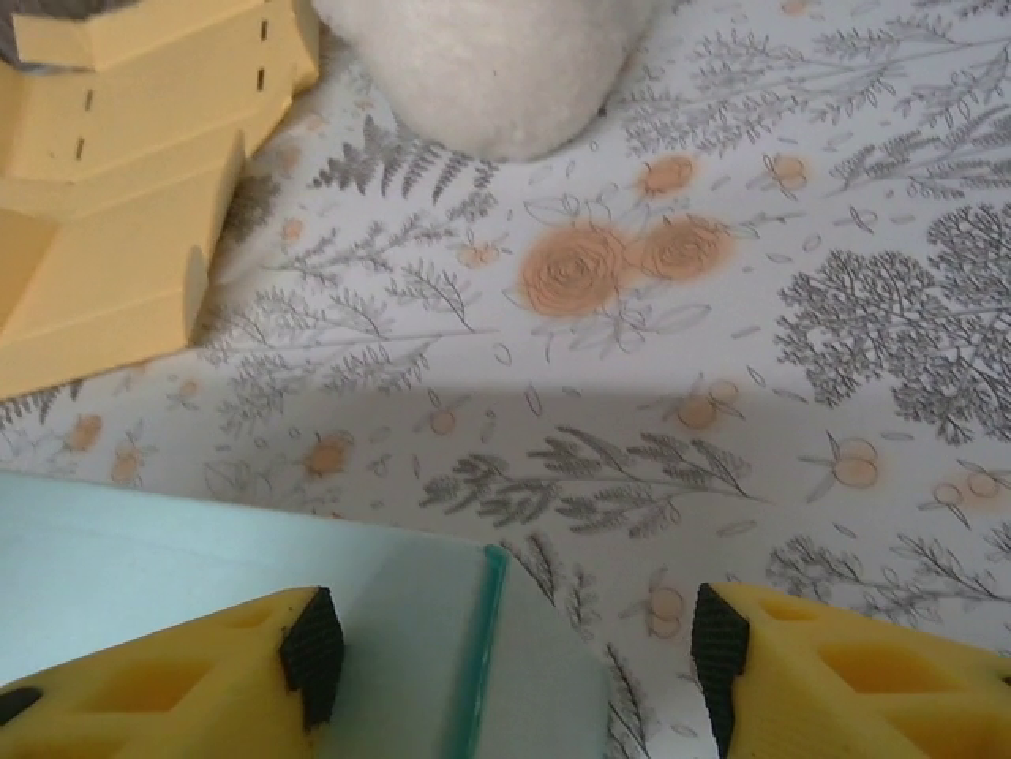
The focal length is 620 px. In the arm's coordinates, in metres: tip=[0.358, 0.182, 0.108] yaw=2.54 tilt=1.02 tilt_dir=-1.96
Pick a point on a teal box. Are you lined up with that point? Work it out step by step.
Teal box: at (465, 668)
Spot straight below the gripper: (541, 627)
Gap right in the image ~ -0.007 m
Gap up in the image ~ -0.007 m
Image right, in the arm's axes = (cos(yaw), sin(yaw)) = (cos(2.54), sin(2.54)) = (-0.824, 0.566)
Image up, in the arm's axes = (-sin(yaw), cos(yaw)) = (-0.566, -0.824)
Move = gap right * image right + gap up * image up = -0.007 * (-0.824, 0.566) + (-0.007) * (-0.566, -0.824) = (0.010, 0.002) m
New position = tip + move = (0.358, 0.182) + (0.010, 0.002) = (0.368, 0.184) m
Distance to move = sqrt(0.010**2 + 0.002**2) = 0.010 m
Lined up (within 0.02 m)? 0.010 < 0.02, so yes
